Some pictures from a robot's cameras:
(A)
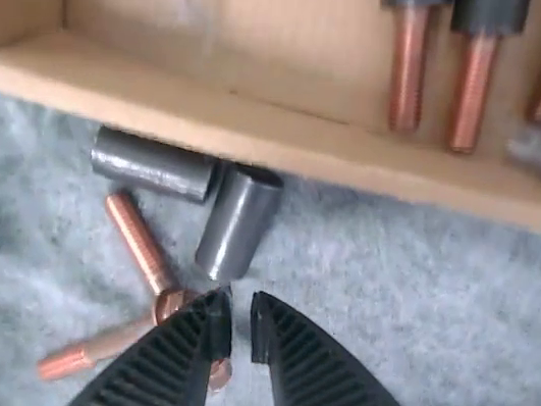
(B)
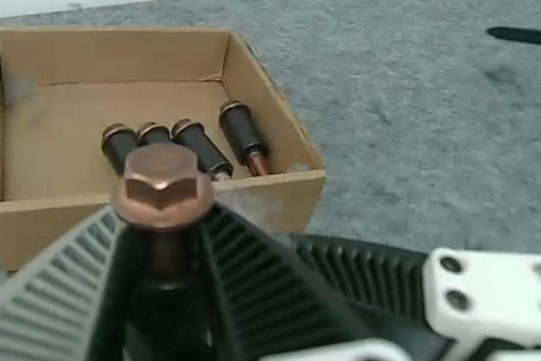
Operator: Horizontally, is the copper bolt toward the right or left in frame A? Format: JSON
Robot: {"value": "right"}
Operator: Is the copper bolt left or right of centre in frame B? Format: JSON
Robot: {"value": "left"}
